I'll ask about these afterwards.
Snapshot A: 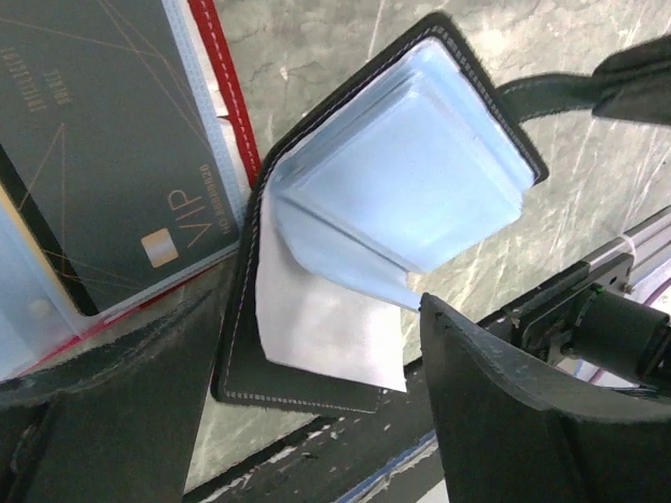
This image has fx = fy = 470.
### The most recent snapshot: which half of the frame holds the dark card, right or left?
Left

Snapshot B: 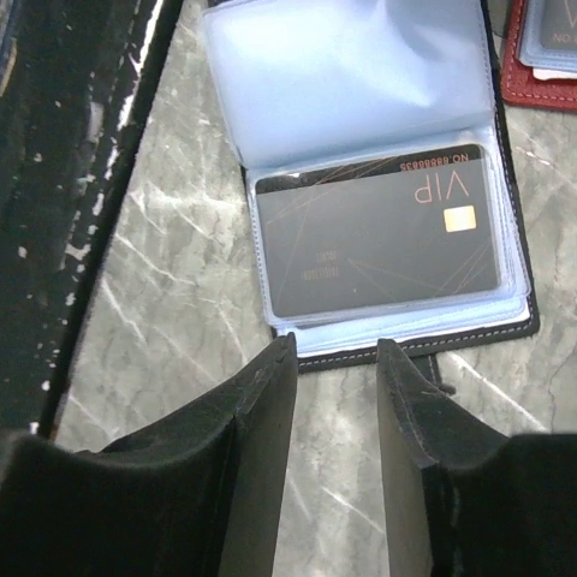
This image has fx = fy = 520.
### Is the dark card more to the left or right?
Right

